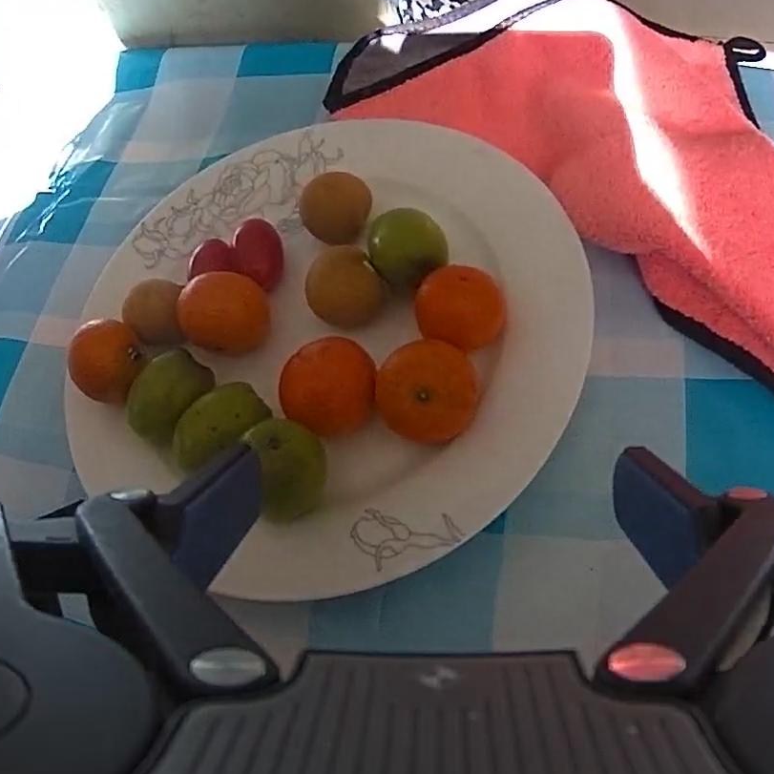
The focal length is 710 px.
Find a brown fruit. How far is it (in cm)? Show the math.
Position in the image: (342, 288)
Opposite edges: (319, 253), (365, 324)
Apparent span = √((365 - 319)² + (324 - 253)²) = 85 px
True span ≈ 3.1 cm
Depth = focal length × true span / apparent span = 710 × 3.1 / 85 = 25.9 cm
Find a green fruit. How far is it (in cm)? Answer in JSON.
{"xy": [294, 465], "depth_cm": 20.5}
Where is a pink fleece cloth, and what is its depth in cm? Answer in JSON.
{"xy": [628, 120], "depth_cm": 25.7}
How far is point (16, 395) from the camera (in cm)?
28.1
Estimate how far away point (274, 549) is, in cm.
21.0
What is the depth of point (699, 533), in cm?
9.1
